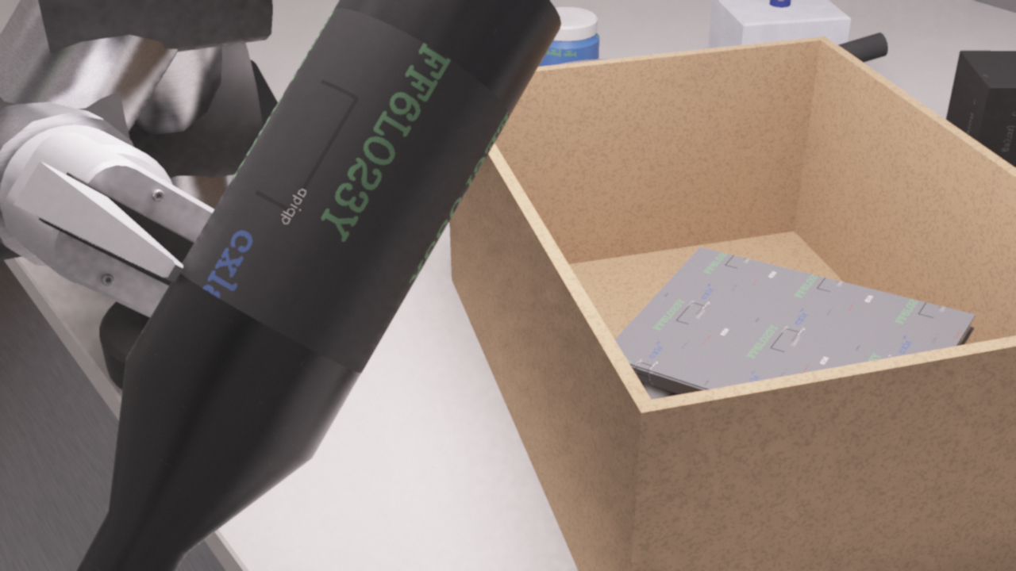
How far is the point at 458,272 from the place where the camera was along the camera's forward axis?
889 mm

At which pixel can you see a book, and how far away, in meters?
[772,325], 0.697 meters

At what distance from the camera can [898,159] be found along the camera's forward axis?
810 millimetres

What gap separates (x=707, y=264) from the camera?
0.757 metres

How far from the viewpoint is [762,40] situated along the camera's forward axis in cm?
110.7

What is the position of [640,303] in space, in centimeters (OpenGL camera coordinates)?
(10.1, -1.4, -88.6)

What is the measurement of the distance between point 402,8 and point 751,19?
0.769 metres

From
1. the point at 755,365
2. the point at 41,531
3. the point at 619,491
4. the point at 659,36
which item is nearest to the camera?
the point at 619,491

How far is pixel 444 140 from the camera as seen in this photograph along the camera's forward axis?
0.407 meters

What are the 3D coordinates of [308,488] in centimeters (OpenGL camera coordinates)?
(-12.3, -12.5, -71.8)

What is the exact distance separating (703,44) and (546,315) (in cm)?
80.8

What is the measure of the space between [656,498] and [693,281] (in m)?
0.238

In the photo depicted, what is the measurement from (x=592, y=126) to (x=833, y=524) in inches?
15.55

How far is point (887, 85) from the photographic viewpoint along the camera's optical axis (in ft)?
2.670

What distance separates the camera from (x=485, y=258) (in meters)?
0.782

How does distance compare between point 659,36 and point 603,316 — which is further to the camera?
point 659,36

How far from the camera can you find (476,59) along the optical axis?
406 mm

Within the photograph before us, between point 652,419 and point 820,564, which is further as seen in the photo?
point 820,564
